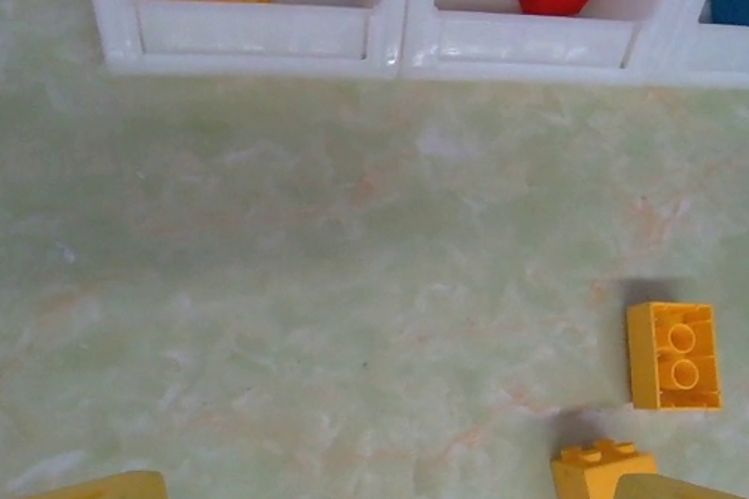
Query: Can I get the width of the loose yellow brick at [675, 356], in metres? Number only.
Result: 0.037
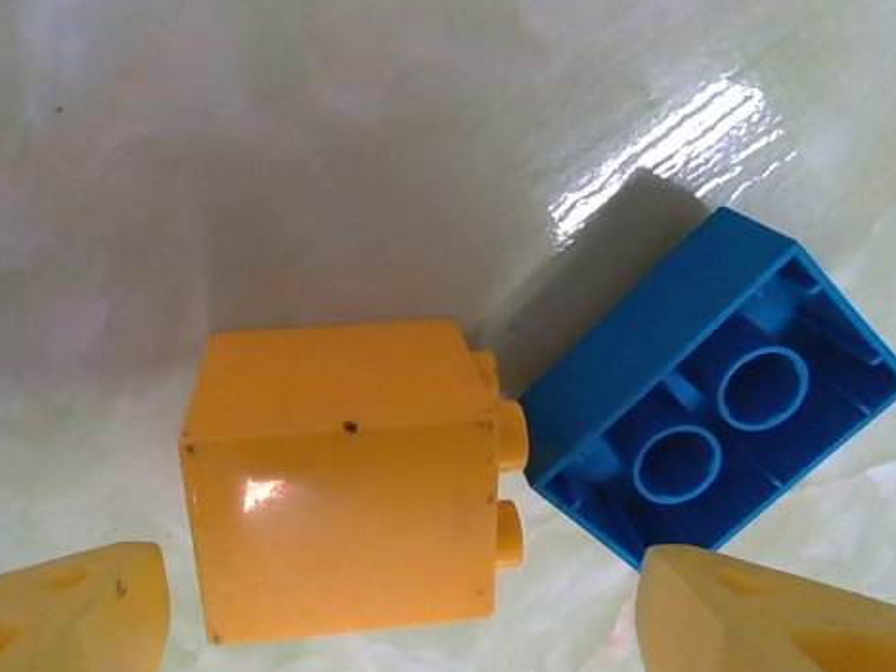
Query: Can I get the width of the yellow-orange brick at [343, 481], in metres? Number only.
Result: 0.043
